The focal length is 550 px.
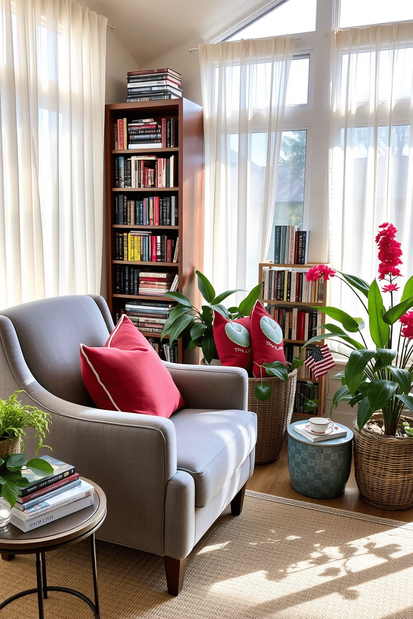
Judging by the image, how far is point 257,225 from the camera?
3473mm

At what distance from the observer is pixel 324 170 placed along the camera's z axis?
3357 mm

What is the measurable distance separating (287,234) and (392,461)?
1395 mm

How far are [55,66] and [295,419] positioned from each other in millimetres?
2449

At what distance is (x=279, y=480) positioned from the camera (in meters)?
2.74

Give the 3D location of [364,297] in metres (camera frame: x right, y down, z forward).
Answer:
(0.96, -0.07, 3.32)

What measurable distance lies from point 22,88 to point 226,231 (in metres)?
1.44

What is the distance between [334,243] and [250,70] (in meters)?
1.18

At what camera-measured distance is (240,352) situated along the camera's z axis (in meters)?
2.75

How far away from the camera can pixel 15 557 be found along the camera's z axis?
2.03 meters

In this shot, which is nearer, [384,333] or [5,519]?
[5,519]

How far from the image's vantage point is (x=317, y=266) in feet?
8.43

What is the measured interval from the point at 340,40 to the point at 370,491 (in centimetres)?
247

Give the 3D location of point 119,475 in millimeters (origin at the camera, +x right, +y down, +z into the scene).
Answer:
(-285, 545, 1792)

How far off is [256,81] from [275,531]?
255 centimetres

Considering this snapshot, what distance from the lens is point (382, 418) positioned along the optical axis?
2715 millimetres

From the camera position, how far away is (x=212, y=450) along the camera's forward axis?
1.92 metres

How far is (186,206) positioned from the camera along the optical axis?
3.37m

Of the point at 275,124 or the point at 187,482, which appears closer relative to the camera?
the point at 187,482

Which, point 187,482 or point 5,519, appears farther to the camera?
point 187,482

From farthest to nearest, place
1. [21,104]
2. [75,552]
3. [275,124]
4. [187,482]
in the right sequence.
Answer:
[275,124], [21,104], [75,552], [187,482]

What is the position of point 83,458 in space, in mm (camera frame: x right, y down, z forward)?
(-412, 499, 1832)

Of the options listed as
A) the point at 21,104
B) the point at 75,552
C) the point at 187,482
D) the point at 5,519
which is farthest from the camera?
the point at 21,104
